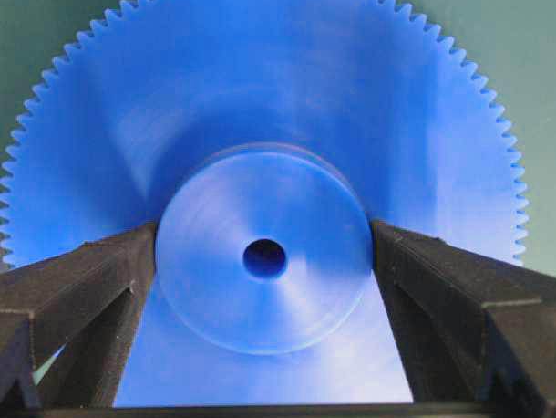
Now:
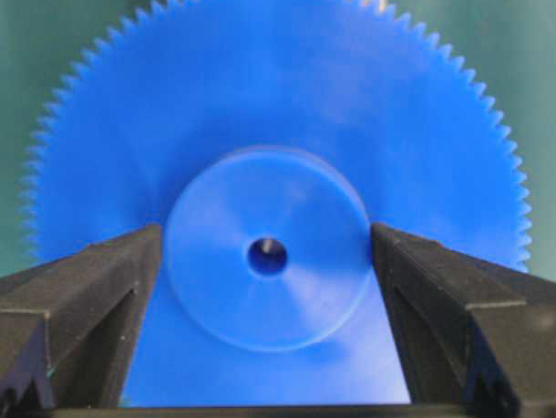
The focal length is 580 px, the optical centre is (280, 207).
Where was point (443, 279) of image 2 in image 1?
on the gripper
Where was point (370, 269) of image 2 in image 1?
moved
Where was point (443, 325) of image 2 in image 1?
on the gripper
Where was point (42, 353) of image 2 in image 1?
on the gripper
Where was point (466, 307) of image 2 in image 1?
on the gripper
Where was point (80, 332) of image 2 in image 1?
on the gripper
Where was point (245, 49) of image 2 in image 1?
out of view
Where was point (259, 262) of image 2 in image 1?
moved
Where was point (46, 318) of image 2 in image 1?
on the gripper
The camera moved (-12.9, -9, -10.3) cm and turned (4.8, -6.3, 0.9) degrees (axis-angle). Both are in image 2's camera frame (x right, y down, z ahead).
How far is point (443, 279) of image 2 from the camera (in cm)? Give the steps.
Same point in image 1: it moves with the camera, so can't triangulate
Depth by eye ≈ 11.0 cm
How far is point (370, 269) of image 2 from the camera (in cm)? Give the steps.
Same point in image 1: it moved, so can't triangulate
Depth by eye ≈ 16.2 cm
